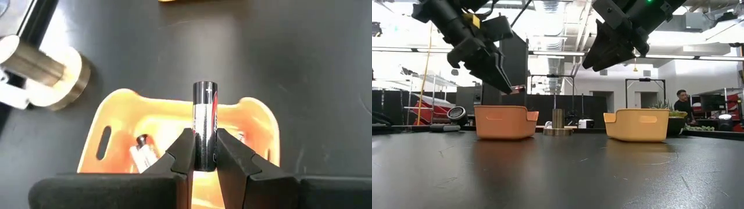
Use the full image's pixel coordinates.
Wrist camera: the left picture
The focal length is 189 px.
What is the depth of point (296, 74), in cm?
20.4
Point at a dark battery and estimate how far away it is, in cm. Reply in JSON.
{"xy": [204, 124], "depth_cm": 10.1}
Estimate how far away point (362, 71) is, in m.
0.187
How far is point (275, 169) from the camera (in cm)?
6.2
